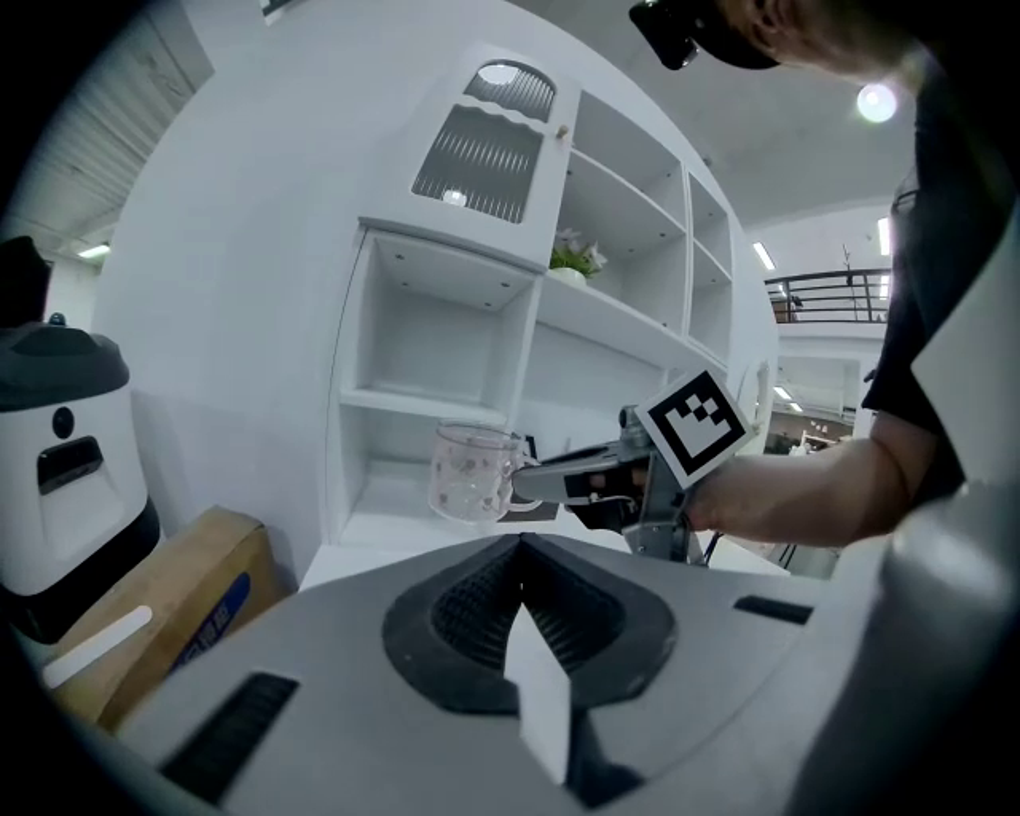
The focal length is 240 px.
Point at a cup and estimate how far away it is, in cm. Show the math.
Position in the image: (470, 470)
Opposite edges: (430, 466), (510, 480)
Span in pixels = √((510 − 430)² + (480 − 466)²) = 81 px
Physical span ≈ 7.5 cm
Depth = focal length × physical span ÷ span in pixels = 240 × 7.5 ÷ 81 = 22.2 cm
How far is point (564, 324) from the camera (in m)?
0.60
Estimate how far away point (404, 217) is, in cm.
27.0
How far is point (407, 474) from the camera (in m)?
0.56
